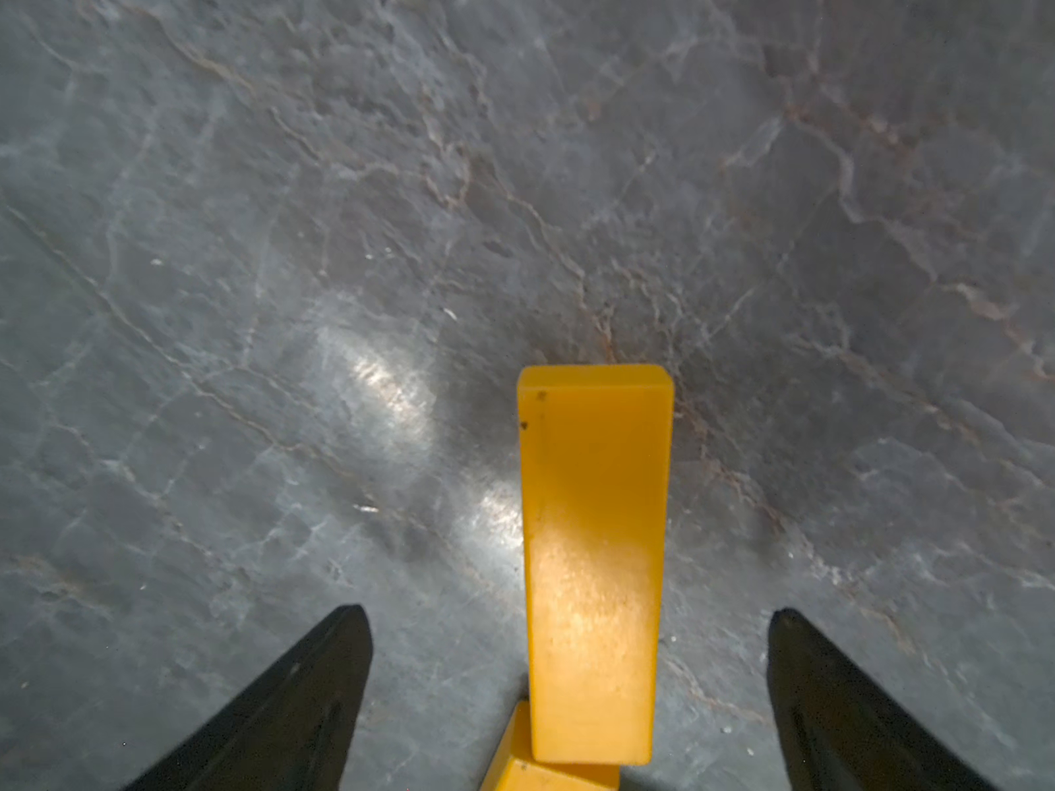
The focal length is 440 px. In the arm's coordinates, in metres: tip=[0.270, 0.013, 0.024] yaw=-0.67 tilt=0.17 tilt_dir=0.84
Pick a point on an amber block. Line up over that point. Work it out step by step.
Amber block: at (591, 548)
Spot straight below the gripper: (563, 630)
Gap right in the picture: about 0.006 m
Gap up in the picture: about 0.020 m
Picture right, in the arm's axes = (cos(yaw), sin(yaw)) = (cos(-0.67), sin(-0.67)) = (0.784, -0.621)
Picture up, in the arm's axes = (-sin(yaw), cos(yaw)) = (0.621, 0.784)
Move = gap right * picture right + gap up * picture up = 0.006 * (0.784, -0.621) + 0.020 * (0.621, 0.784) = (0.017, 0.012) m
Goal = tip + move = (0.270, 0.013) + (0.017, 0.012) = (0.287, 0.025) m
Distance to move = sqrt(0.017^2 + 0.012^2) = 0.021 m
Lined up before the move (within 0.02 m)? 0.021 >= 0.02, so no
